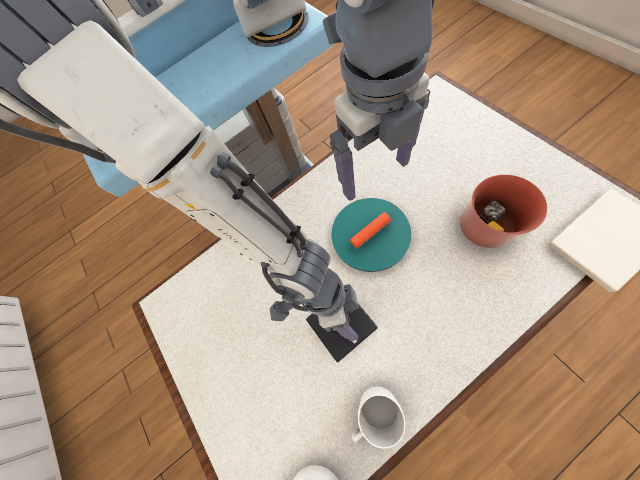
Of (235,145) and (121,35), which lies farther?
(235,145)

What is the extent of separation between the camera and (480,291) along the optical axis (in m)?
0.539

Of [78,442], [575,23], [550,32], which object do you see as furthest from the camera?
[550,32]

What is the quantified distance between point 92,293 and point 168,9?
5.510 feet

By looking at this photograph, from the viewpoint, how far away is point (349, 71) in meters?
0.210

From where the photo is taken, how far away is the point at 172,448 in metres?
1.208

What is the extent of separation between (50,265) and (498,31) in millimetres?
3268

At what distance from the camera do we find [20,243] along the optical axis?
5.884ft

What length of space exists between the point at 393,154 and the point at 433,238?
0.800 ft

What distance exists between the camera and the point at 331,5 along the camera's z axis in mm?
2134

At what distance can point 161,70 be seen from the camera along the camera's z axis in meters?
0.552

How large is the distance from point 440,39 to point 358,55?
2.185 metres

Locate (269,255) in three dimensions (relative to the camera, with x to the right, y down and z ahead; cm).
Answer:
(-5.1, 1.6, 27.1)

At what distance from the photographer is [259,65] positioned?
500 mm

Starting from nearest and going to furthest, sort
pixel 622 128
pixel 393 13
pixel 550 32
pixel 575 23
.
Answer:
pixel 393 13 < pixel 622 128 < pixel 575 23 < pixel 550 32

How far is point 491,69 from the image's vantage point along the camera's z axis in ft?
5.426

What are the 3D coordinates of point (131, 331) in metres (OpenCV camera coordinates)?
(-1.020, 0.495, 1.440)

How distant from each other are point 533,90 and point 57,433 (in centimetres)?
314.2

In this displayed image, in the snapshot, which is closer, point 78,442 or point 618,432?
point 618,432

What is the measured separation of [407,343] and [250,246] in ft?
1.343

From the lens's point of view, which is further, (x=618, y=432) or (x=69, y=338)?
(x=69, y=338)

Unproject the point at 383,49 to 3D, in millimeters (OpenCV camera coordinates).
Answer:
(44, -133, 185)

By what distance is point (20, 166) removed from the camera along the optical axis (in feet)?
6.800
